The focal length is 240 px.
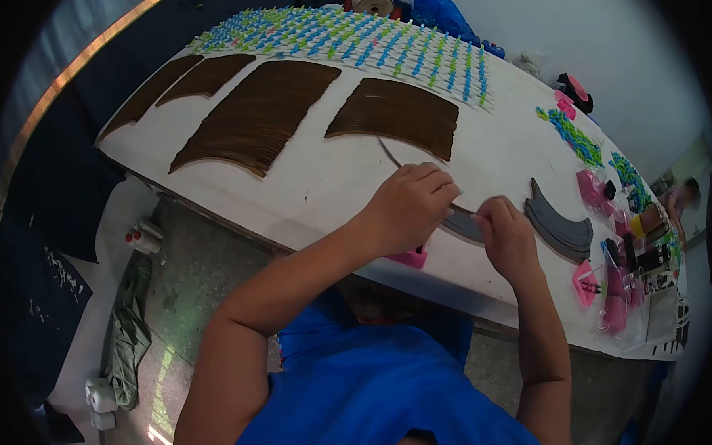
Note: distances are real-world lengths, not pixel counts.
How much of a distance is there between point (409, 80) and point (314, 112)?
0.331 metres

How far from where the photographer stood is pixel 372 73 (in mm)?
655

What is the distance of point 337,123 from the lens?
54.8cm

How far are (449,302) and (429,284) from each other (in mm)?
67

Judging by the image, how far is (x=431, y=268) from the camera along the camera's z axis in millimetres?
439

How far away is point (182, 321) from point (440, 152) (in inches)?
53.84

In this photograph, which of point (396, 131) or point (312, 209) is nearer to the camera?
point (312, 209)

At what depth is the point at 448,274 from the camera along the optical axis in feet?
1.430

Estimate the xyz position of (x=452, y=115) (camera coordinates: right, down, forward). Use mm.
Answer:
(269, -298, 591)

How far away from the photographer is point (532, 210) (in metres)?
0.479

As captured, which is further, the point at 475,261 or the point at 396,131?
the point at 396,131

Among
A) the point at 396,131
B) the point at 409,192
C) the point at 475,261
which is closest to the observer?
the point at 409,192

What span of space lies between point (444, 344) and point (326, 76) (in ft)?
3.220

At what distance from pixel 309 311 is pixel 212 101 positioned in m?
0.693

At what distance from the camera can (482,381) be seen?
0.921 metres

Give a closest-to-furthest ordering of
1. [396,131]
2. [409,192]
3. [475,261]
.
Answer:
[409,192] → [475,261] → [396,131]

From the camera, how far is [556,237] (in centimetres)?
44.3

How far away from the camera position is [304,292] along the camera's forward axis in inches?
11.60

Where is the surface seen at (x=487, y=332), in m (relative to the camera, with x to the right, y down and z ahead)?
(0.538, 0.449, 0.814)

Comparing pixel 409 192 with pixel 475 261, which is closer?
pixel 409 192

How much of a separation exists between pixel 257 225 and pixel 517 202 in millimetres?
615

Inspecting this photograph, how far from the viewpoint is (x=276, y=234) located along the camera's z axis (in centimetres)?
48.9

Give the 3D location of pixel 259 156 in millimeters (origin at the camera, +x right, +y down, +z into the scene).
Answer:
(-213, -148, 496)
